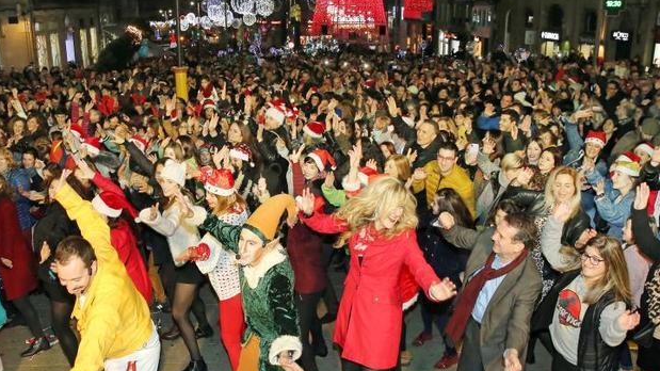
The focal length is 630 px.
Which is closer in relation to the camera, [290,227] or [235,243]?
[235,243]

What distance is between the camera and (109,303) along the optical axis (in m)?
3.59

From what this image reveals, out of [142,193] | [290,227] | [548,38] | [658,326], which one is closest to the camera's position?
[658,326]

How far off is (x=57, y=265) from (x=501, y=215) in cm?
275

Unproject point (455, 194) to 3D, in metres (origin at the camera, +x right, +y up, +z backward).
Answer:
(0.99, -0.07, -5.06)

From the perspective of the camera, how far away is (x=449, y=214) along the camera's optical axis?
4.70 meters

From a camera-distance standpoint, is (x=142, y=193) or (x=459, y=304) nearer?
(x=459, y=304)

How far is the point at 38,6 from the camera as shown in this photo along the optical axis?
114 feet

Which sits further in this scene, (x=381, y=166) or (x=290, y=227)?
(x=381, y=166)

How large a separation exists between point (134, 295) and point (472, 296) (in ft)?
7.39

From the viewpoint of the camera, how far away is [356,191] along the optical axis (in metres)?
5.48

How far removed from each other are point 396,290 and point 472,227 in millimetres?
1442

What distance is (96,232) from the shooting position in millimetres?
4325

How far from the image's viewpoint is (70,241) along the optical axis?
12.0 ft

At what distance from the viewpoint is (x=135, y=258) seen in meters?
5.42

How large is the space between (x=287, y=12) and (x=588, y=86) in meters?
58.2

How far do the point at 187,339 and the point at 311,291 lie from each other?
123 cm

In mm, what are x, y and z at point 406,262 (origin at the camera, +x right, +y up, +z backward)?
(493, -500, -4094)

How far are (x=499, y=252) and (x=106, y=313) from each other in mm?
2470

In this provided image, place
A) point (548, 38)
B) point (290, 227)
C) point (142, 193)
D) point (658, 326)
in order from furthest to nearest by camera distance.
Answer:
point (548, 38) > point (142, 193) > point (290, 227) > point (658, 326)

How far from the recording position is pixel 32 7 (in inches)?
1330

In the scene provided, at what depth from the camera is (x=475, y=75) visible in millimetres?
18029

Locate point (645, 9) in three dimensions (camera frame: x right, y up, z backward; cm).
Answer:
(1338, 748, -2780)
